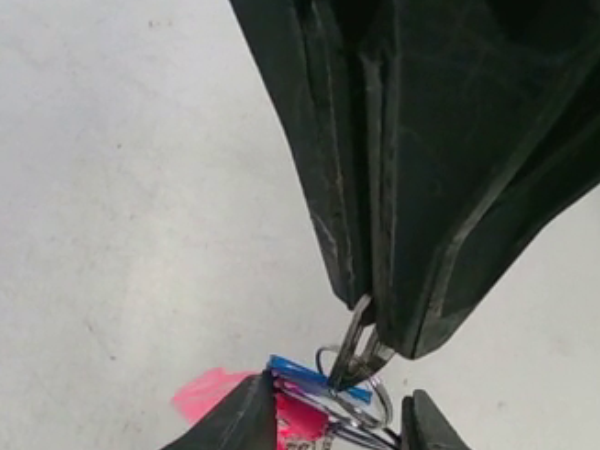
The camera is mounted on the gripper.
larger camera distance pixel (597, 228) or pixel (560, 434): Pixel (597, 228)
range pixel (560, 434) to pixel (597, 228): 0.138 meters
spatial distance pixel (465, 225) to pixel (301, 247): 0.301 meters
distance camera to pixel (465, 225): 0.084 meters
